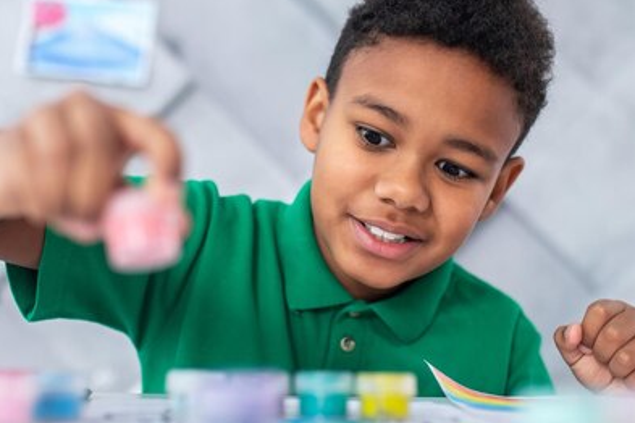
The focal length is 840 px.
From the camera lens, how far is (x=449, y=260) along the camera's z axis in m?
0.73

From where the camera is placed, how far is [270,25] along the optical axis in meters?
1.04

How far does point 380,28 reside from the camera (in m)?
0.67

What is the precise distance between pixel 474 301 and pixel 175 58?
19.4 inches

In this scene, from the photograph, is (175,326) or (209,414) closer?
(209,414)

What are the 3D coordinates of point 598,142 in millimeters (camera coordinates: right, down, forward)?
(346, -84, 1064)

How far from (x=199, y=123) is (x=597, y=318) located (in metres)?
0.55

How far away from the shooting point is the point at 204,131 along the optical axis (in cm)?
101

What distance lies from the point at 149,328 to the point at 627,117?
0.70m

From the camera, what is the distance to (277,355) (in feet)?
2.05

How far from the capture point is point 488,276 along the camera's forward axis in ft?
3.42

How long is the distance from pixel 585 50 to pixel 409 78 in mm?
543

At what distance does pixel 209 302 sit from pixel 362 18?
270 mm

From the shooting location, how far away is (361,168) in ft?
2.05

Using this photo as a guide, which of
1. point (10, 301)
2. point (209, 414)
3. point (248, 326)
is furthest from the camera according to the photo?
point (10, 301)

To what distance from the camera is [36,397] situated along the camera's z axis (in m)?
0.28

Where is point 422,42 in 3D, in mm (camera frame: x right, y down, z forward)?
(77, -125, 632)

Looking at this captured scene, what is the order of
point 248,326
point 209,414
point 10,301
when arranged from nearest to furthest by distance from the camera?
point 209,414
point 248,326
point 10,301

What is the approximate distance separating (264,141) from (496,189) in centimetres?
37

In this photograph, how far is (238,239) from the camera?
67 centimetres

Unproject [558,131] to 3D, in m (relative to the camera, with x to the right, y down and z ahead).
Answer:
(0.30, -0.10, 1.06)

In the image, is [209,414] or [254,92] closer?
[209,414]

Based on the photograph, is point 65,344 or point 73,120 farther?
point 65,344
